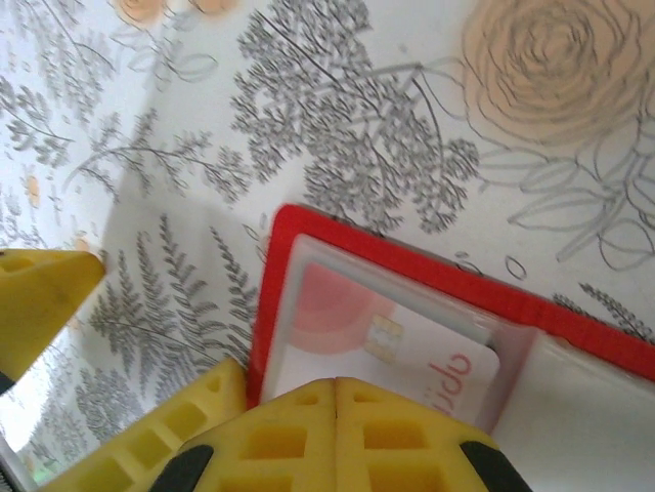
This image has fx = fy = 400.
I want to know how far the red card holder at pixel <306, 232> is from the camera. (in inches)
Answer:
~4.5 in
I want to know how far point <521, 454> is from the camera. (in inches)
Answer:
~3.4 in
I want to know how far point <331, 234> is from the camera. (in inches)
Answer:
~4.3 in
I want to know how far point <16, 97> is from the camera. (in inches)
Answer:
~8.5 in
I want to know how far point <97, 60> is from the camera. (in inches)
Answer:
~6.7 in
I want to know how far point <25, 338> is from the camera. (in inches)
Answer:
~6.7 in
